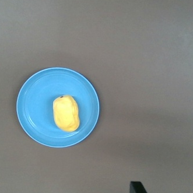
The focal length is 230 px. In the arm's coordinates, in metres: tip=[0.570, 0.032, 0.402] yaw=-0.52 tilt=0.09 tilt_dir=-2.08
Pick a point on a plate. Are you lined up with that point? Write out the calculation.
Plate: at (33, 115)
Going straight down, the gripper lands at: (73, 95)
Offset right in the image ≈ -0.104 m
Offset up in the image ≈ -0.048 m
Image right, in the arm's axes = (cos(yaw), sin(yaw)) = (cos(-0.52), sin(-0.52)) = (0.868, -0.497)
Image up, in the arm's axes = (-sin(yaw), cos(yaw)) = (0.497, 0.868)
Move = offset right * image right + offset up * image up = -0.104 * (0.868, -0.497) + (-0.048) * (0.497, 0.868) = (-0.114, 0.010) m
Target = tip + move = (0.570, 0.032) + (-0.114, 0.010) = (0.456, 0.042) m
Length of the move = sqrt((-0.114)^2 + 0.010^2) = 0.114 m
Lined up (within 0.02 m)? 0.114 >= 0.02, so no
